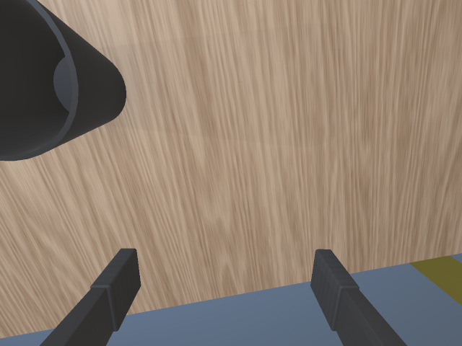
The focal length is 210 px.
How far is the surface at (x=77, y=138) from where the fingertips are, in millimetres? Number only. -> 197
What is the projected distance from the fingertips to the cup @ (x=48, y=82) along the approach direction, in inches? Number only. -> 4.6
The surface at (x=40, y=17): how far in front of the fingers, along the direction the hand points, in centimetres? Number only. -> 6.9
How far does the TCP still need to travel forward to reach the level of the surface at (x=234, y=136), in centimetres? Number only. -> 13.3
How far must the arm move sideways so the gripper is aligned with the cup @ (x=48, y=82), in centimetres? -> left: 15.3
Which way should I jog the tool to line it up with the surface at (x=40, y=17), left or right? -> left
